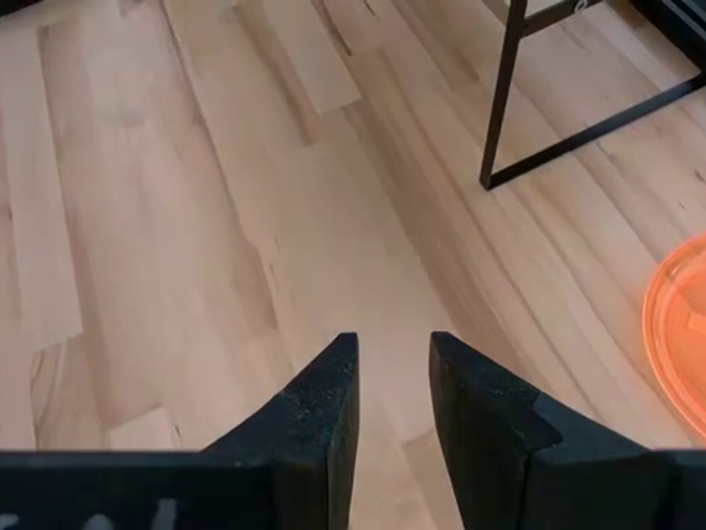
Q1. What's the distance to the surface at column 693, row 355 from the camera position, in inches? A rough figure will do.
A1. 12 in

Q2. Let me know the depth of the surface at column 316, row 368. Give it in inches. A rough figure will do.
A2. 3 in

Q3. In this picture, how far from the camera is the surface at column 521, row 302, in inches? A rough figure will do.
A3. 13 in

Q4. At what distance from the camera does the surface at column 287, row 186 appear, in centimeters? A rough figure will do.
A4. 39 cm

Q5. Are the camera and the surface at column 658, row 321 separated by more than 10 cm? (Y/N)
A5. Y

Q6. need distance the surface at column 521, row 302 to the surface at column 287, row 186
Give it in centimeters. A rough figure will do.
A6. 20 cm

